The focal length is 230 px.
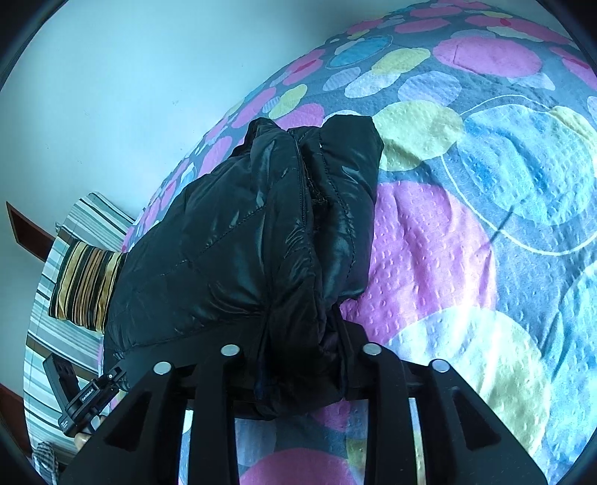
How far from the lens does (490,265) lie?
0.278 ft

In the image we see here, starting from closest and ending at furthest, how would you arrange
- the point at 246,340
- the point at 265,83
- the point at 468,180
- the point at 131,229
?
the point at 246,340
the point at 468,180
the point at 265,83
the point at 131,229

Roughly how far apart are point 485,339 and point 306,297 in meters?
0.087

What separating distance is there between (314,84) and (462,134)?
33.7 centimetres

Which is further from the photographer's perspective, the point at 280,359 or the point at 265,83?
the point at 265,83

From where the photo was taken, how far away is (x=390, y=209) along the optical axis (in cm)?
13.8

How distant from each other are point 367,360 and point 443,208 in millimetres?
97

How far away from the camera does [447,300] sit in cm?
9.3

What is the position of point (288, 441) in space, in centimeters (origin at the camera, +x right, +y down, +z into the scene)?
(-0.8, 11.5, 10.1)

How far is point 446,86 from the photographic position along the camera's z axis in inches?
6.00

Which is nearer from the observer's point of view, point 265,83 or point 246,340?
point 246,340

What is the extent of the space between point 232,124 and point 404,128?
538 millimetres

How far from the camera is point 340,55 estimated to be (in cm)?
36.3

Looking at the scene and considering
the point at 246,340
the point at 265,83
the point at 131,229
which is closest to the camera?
the point at 246,340

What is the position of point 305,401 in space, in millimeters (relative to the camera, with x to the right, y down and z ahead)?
(2, 69, 87)

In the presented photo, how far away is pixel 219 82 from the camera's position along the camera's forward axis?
612mm

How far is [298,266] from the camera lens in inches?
4.01

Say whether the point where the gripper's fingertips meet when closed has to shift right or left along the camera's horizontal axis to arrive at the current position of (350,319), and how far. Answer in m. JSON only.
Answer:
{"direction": "right", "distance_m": 0.026}

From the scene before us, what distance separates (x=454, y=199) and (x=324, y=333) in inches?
4.12

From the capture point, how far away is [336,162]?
0.137 meters

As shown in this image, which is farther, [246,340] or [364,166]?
[364,166]

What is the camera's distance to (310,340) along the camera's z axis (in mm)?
86

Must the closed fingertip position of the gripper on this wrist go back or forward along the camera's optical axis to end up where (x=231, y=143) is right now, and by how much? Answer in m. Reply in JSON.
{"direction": "forward", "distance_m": 0.345}

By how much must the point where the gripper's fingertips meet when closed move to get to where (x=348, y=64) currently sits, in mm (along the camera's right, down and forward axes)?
(85, -378, 186)

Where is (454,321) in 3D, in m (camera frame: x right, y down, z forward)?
(0.072, 0.034, 0.087)

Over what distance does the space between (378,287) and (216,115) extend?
0.881 metres

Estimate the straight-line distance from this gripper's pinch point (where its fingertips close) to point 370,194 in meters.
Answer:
0.082
